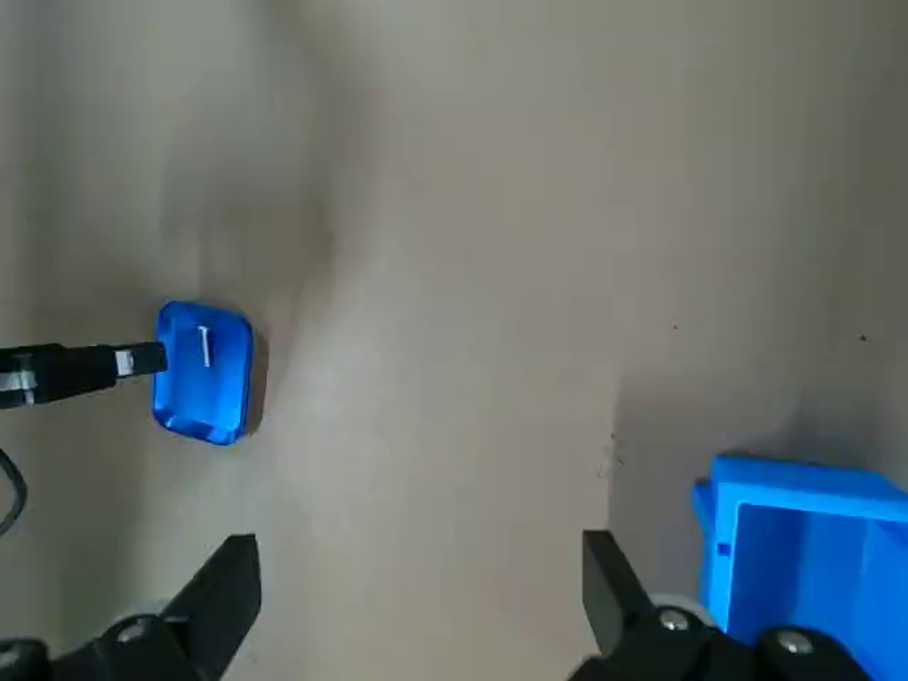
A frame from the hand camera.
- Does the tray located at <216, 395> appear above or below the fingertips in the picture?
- above
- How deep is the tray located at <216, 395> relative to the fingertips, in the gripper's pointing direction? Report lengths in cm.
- 27.7cm
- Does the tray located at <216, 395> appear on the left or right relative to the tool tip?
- left
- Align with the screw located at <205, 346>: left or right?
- left
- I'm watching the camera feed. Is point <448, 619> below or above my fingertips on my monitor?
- below
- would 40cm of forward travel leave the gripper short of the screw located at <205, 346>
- no
